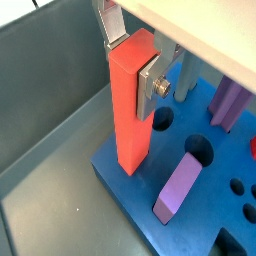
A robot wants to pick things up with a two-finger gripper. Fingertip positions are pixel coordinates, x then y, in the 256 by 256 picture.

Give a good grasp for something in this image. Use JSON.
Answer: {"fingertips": [[160, 176], [190, 209]]}

